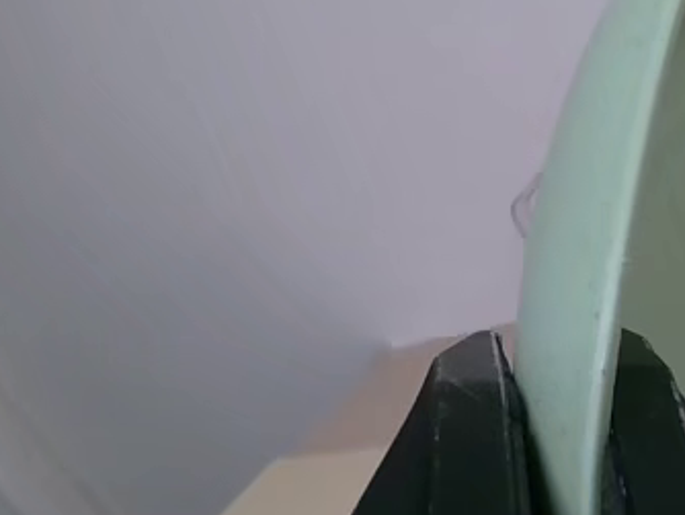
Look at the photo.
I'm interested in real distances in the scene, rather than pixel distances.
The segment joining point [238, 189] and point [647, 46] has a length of 87.5 centimetres.
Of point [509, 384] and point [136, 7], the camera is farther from point [136, 7].
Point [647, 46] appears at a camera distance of 7.2 centimetres.
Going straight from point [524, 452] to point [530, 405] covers 0.6 centimetres.
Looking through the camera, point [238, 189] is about 93.4 centimetres away.
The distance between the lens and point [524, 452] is 6.5 centimetres.
